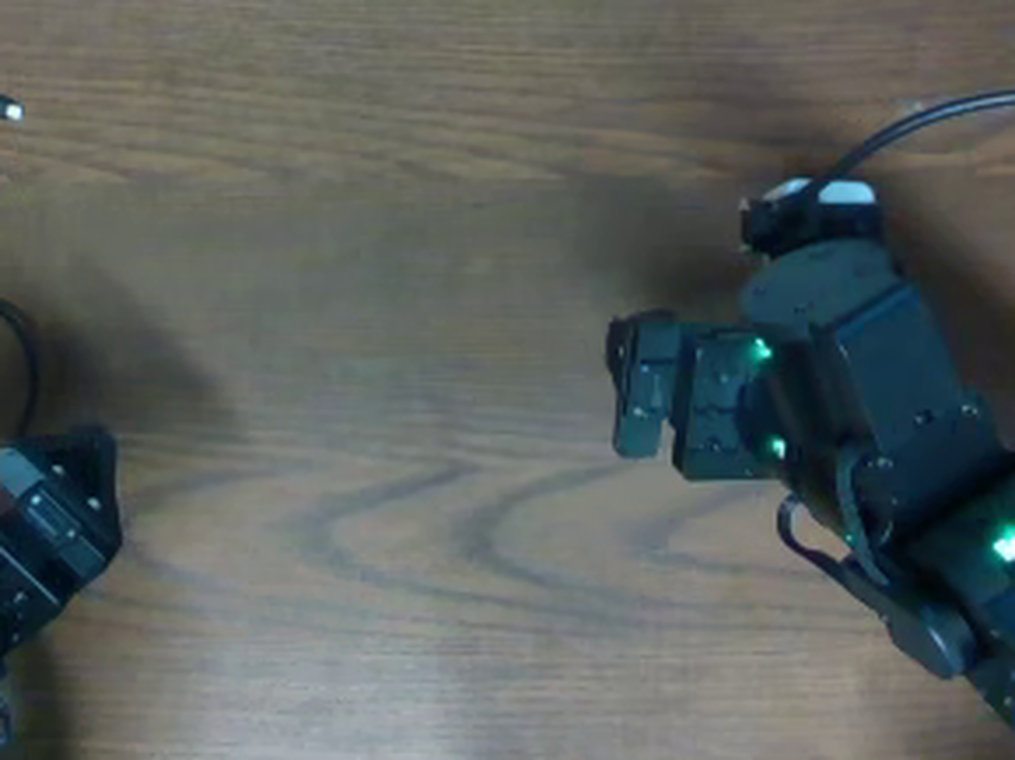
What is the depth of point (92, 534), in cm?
67.3
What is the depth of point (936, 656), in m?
0.538
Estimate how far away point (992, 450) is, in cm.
57.6
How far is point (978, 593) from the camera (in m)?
0.523
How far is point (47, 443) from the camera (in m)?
0.694
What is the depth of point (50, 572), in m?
0.669
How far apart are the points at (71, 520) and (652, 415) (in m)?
0.256
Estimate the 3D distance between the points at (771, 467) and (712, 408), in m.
0.037
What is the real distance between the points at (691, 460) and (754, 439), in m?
0.030
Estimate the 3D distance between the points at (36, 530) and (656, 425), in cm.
27.5
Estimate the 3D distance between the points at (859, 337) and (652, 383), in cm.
16.1
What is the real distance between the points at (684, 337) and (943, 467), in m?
0.149
